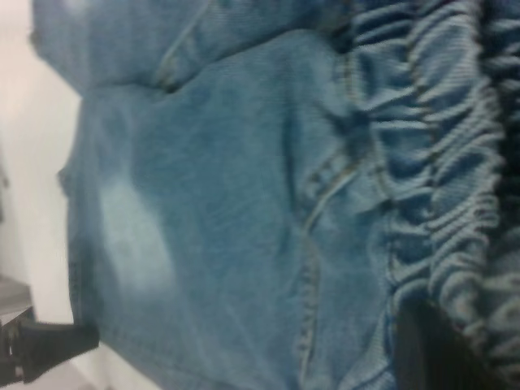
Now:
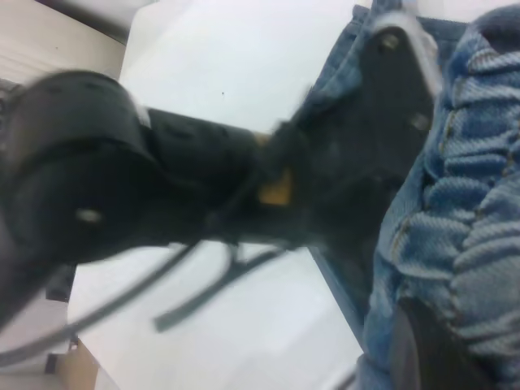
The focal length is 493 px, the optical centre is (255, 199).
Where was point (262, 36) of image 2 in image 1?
out of view
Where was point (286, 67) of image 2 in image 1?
out of view
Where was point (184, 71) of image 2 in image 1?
out of view
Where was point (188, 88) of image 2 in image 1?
out of view
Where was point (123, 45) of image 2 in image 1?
out of view
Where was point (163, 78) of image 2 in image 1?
out of view
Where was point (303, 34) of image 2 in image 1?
out of view
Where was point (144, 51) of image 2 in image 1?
out of view
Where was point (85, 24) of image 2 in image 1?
out of view
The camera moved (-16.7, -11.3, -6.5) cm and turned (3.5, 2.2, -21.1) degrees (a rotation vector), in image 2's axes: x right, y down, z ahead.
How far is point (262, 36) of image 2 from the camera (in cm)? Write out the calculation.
Match in image 1: out of view, so can't triangulate
Estimated depth ≈ 56.4 cm
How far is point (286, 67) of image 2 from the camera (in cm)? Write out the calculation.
Match in image 1: out of view, so can't triangulate
Estimated depth ≈ 52.0 cm
